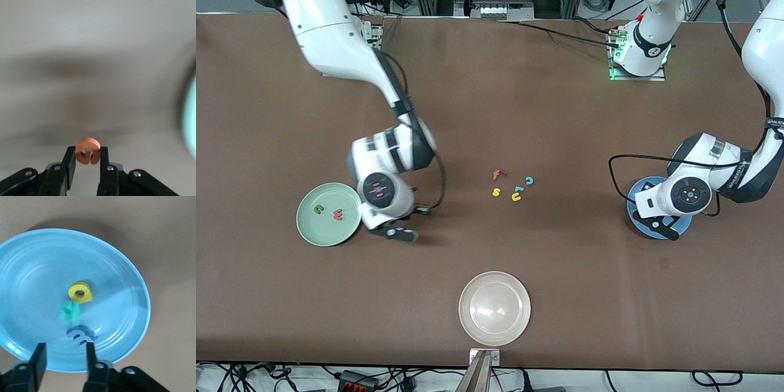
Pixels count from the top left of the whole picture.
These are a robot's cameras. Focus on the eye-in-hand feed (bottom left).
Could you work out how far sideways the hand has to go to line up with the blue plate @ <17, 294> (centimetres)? The lateral shift required before the jaws line up with the blue plate @ <17, 294> is 6.2 centimeters left.
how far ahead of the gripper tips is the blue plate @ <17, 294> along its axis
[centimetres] Along the gripper's pointing direction, the blue plate @ <17, 294> lies ahead of the fingertips by 4.9 centimeters.
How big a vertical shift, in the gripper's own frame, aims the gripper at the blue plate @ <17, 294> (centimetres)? The gripper's vertical error to the blue plate @ <17, 294>, expressed in its own frame, is 4.9 centimeters up.
